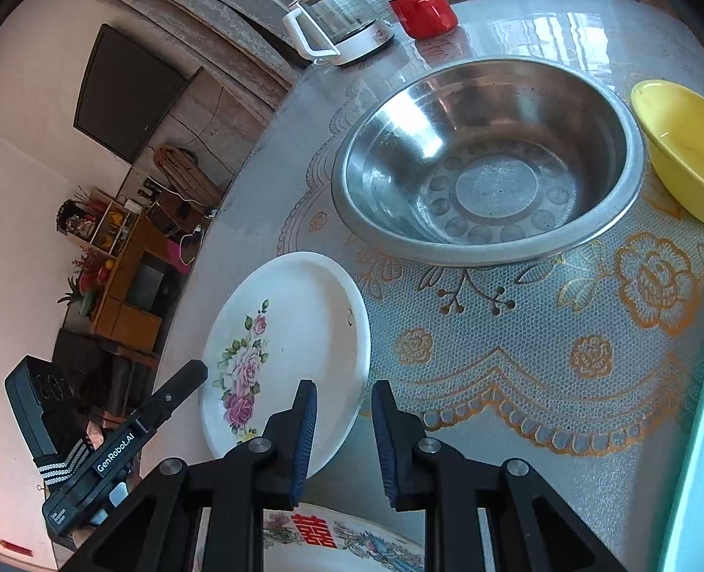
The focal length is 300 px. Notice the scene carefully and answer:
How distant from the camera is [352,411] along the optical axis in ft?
0.412

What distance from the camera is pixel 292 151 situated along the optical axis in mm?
360

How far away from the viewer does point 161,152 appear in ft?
4.543

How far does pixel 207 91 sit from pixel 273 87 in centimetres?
41.0

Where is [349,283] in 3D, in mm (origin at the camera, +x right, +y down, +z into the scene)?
(-2, -1, 164)

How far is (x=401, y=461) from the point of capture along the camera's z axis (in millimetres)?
69

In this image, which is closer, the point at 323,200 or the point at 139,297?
the point at 323,200

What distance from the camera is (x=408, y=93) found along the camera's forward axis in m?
0.173

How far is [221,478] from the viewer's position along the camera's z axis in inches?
2.26

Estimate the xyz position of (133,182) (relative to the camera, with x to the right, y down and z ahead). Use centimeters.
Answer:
(-170.4, -85.8, 175.9)

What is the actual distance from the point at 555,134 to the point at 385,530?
227mm

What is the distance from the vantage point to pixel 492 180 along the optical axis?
0.168 metres

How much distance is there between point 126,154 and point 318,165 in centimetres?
197.4

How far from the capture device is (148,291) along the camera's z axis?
234.4 cm

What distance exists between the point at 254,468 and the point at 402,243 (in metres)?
0.096

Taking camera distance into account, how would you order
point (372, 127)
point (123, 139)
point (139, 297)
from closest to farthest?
point (372, 127) → point (123, 139) → point (139, 297)

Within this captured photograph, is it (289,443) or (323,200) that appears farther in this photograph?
(323,200)

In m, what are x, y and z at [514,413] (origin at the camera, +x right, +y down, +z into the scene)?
(0.073, 0.055, 0.108)

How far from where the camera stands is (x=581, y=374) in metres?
0.097

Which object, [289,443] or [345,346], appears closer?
[289,443]

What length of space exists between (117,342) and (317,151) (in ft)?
8.214

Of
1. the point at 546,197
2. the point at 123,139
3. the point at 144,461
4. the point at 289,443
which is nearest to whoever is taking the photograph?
the point at 289,443

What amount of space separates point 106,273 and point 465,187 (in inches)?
113.71
